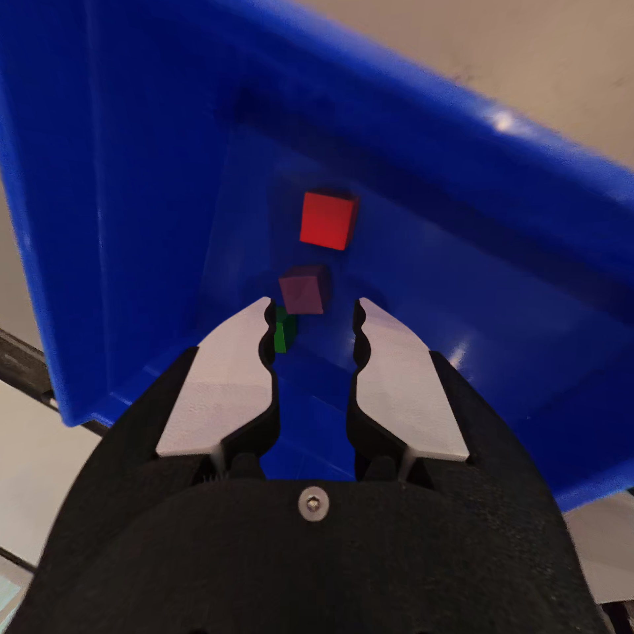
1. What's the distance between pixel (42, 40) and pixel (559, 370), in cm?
My estimate is 27.2 cm.
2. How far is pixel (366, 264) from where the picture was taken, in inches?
It's about 6.7 in away.
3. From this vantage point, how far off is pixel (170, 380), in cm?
Estimated at 7.9 cm.
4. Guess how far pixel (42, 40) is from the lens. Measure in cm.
It's about 7.3 cm away.
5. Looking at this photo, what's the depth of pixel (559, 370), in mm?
The depth is 168 mm.
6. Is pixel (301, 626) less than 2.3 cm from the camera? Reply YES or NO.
NO
